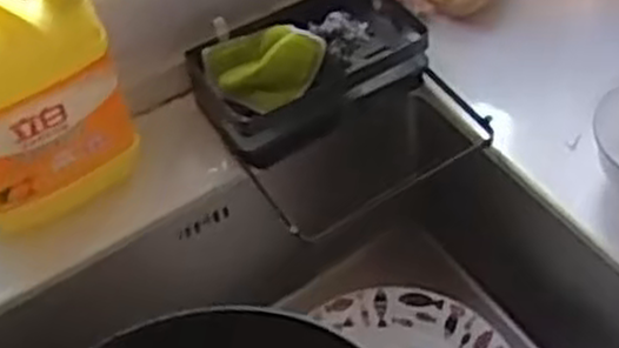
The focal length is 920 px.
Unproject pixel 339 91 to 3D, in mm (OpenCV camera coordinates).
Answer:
(27, -75, 825)

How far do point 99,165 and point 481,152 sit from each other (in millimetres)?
333

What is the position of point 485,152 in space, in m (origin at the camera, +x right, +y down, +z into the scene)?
(0.158, -0.020, 0.823)

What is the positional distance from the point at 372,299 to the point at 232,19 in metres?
0.317

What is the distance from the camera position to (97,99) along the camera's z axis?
0.743 meters

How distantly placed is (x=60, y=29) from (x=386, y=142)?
1.001 feet

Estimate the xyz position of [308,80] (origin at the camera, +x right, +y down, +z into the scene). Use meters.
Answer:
(0.000, -0.082, 0.801)

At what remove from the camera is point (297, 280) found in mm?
960

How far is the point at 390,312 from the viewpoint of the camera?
0.947 meters

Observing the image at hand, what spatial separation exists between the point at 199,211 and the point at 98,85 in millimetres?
158

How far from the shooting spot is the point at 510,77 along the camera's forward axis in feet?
3.118

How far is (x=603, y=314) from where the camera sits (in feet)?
2.817

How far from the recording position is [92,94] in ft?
2.422

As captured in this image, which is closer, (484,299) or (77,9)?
(77,9)

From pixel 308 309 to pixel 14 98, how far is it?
396 mm

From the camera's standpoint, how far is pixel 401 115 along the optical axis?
85.0cm

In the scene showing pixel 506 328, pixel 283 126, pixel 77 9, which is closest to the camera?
pixel 77 9

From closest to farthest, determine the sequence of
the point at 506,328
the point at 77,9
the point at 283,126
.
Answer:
the point at 77,9, the point at 283,126, the point at 506,328

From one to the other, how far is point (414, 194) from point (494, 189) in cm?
7.3

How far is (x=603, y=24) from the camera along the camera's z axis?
0.937 metres

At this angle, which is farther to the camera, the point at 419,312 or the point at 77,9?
the point at 419,312

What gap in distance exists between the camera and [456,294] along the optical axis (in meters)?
0.924

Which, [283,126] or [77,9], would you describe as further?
[283,126]
